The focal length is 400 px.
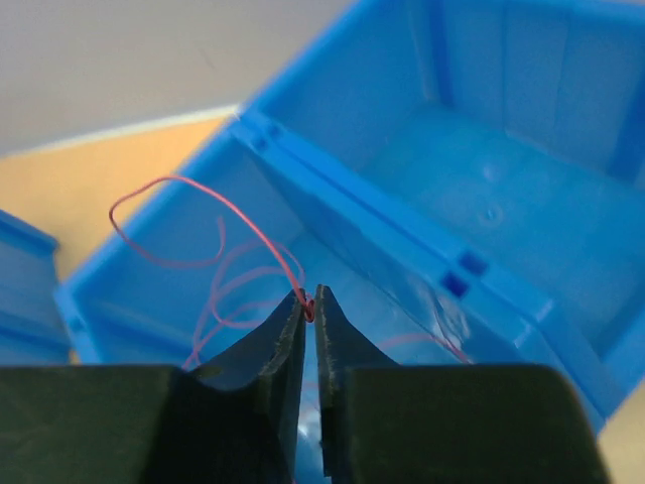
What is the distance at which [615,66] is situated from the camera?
0.633 feet

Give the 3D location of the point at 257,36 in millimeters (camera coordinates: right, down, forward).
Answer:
(-60, -187, 355)

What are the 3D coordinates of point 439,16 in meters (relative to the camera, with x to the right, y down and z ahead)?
(0.074, -0.146, 0.253)

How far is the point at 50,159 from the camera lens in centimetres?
55.1

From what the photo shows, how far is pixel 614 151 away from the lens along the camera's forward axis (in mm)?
229

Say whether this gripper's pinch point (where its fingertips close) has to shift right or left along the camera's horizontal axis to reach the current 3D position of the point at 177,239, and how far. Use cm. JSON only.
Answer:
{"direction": "left", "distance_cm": 8.8}

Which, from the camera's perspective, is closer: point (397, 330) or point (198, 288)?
point (397, 330)

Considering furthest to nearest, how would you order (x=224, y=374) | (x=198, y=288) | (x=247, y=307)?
(x=247, y=307) > (x=198, y=288) > (x=224, y=374)

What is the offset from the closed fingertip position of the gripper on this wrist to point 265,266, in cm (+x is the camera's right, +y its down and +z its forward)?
(-4.1, -0.2, 16.3)

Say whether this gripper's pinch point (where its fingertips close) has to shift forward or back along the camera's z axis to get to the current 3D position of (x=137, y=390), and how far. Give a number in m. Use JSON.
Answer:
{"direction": "back", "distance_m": 0.110}

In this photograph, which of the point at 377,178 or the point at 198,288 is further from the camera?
the point at 377,178

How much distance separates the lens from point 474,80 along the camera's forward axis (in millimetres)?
272

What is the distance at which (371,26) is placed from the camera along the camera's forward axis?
25.8 centimetres

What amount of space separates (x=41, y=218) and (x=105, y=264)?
1.114ft

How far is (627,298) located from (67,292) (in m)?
0.318

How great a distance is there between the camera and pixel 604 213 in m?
0.243

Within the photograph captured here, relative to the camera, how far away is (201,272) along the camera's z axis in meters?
0.278

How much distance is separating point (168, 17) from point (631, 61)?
347 mm

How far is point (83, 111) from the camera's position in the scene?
0.486m

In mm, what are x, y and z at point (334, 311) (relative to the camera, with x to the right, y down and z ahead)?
(3, 19, 117)

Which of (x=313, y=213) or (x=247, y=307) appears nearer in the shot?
(x=313, y=213)

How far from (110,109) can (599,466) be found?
21.90 inches

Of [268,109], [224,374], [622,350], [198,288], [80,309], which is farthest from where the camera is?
[198,288]

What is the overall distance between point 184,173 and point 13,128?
18.67 inches

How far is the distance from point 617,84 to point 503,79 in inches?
2.65

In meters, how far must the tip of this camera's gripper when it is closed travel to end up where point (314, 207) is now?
0.079

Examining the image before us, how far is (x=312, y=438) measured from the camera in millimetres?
247
